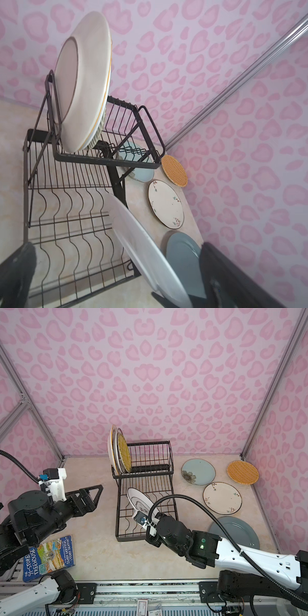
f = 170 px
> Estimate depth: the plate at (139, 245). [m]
around 0.224 meters
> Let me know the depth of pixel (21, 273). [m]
around 0.068 meters
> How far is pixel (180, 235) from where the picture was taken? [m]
around 0.701 meters
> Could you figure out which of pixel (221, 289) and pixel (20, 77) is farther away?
pixel (20, 77)
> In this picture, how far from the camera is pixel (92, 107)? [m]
around 0.216 meters
